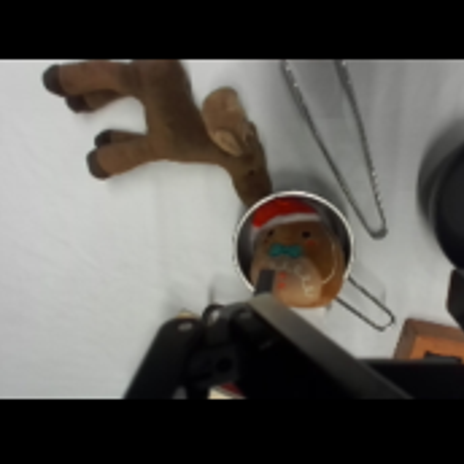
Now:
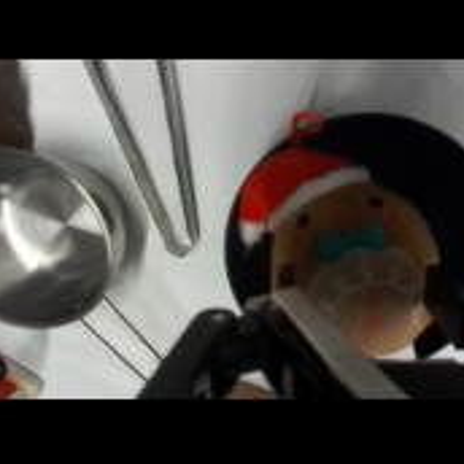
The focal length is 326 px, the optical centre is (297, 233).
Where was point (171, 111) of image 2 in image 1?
[361, 147]
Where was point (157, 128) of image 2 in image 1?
[349, 159]
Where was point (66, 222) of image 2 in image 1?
hidden
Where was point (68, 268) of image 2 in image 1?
hidden
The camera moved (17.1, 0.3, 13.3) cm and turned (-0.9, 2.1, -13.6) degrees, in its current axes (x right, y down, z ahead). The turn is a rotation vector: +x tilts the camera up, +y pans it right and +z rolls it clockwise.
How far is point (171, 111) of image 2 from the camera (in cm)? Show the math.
Same point in image 1: (361, 147)
Lens distortion: small
Without the rotation = (361, 147) rotated by (0.9, -2.1, 13.6) degrees = (368, 158)
Shift in x = 368 - 171 = 197 px
Pixels from centre = 368 - 297 = 71 px
Depth = (focal length * move right - pixels from centre * move ahead) / shift = (326 * 17.1 - 71 * 13.3) / 197 = (5574.6 - 944.3) / 197 = 4630.3 / 197 = 23.5 cm
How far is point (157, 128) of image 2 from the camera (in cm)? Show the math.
Same point in image 1: (349, 159)
Lens distortion: small
Without the rotation = (349, 159) rotated by (0.9, -2.1, 13.6) degrees = (354, 167)
Shift in x = 354 - 157 = 197 px
Pixels from centre = 354 - 297 = 57 px
Depth = (focal length * move right - pixels from centre * move ahead) / shift = (326 * 17.1 - 57 * 13.3) / 197 = (5574.6 - 758.1) / 197 = 4816.5 / 197 = 24.4 cm
